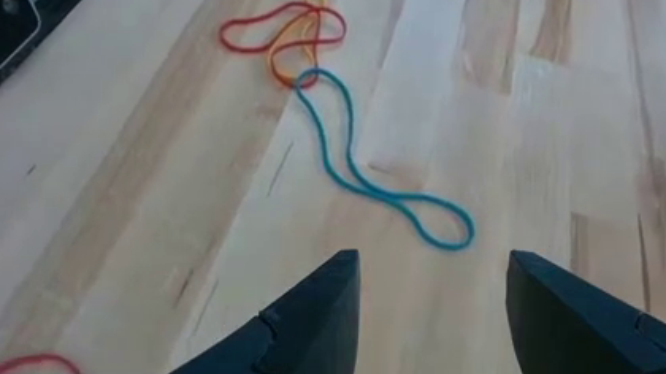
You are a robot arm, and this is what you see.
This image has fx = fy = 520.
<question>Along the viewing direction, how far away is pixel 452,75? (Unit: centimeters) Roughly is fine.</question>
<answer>34</answer>
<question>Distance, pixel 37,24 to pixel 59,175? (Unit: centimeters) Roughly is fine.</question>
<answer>9</answer>
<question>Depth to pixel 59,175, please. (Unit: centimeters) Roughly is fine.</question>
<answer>26</answer>
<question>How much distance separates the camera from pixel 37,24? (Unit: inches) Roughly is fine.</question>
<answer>12</answer>
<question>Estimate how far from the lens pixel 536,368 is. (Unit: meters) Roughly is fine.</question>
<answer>0.09</answer>
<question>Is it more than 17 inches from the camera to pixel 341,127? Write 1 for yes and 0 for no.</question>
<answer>0</answer>
